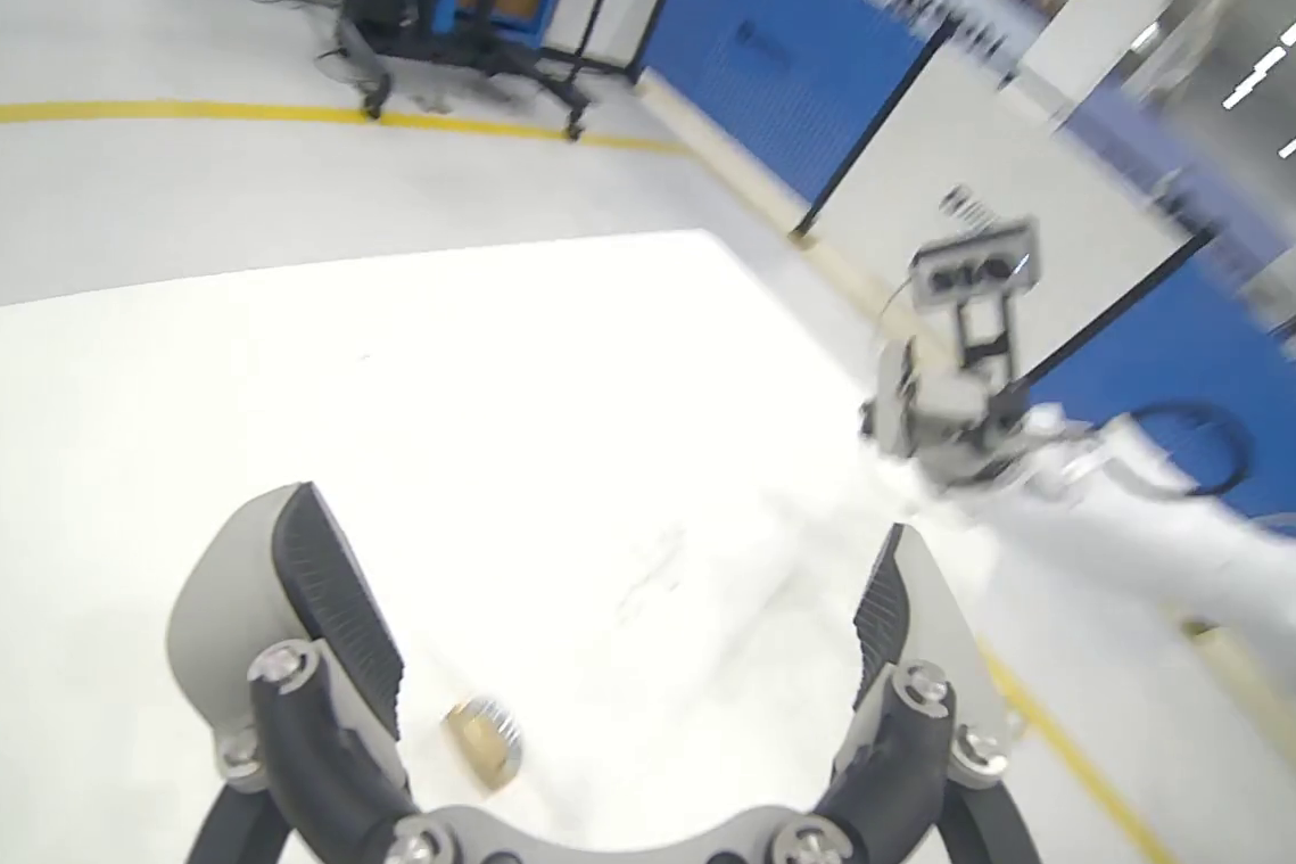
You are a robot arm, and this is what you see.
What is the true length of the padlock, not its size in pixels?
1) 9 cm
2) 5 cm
2)
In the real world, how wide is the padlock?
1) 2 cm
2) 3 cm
2)
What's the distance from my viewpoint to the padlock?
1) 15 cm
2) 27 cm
2)
